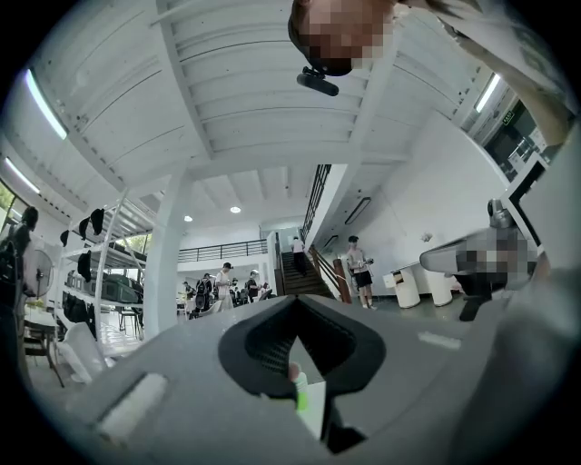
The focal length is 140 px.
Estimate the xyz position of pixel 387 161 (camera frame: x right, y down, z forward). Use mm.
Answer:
(1784, -1274, 2161)

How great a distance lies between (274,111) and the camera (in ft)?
4.196

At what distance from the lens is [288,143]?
169.9 centimetres

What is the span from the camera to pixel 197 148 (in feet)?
4.381

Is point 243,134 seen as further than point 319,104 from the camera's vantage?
Yes

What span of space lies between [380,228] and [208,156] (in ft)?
12.092

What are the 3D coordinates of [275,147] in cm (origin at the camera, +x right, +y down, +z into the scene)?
(-23.9, -107.1, 166.4)

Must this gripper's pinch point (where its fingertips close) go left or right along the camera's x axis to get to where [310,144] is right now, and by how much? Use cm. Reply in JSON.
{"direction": "right", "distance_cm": 22.0}

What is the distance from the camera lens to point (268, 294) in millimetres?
744

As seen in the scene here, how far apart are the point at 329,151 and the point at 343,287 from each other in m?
2.668

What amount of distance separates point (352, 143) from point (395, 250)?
2.394 m

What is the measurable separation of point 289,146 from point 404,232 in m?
2.695

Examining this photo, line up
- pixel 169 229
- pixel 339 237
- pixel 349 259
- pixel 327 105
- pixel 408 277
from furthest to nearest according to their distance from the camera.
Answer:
pixel 339 237, pixel 349 259, pixel 408 277, pixel 327 105, pixel 169 229

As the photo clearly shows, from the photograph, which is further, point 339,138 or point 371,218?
point 371,218

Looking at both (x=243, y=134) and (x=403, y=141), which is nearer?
(x=243, y=134)

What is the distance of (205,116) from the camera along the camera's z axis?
1.145 metres

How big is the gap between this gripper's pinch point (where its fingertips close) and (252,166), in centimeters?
184.9

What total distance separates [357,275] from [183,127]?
3653 millimetres

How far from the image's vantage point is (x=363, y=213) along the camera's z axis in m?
3.571

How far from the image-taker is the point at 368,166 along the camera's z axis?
227.2cm

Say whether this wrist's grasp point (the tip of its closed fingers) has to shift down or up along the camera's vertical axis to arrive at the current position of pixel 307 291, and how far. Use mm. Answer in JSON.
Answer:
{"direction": "down", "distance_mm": 1756}

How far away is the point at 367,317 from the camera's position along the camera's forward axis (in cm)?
6.6

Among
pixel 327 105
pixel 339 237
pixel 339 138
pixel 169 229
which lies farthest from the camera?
pixel 339 237

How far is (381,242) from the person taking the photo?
9.876 feet

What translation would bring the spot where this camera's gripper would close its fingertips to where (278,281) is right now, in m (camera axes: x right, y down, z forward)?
(-0.328, 1.069, 2.657)

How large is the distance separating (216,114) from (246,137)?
1.521 ft

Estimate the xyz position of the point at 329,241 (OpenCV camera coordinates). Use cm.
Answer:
(133.6, 48.2, 489.9)
